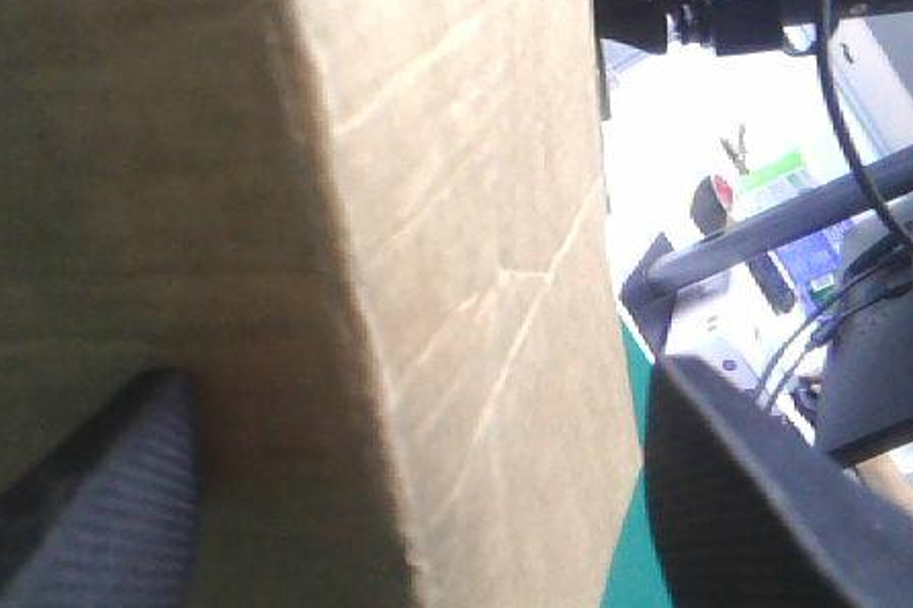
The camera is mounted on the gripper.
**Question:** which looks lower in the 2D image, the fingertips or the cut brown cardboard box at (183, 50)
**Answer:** the fingertips

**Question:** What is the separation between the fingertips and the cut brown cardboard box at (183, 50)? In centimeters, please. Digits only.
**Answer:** 5.3

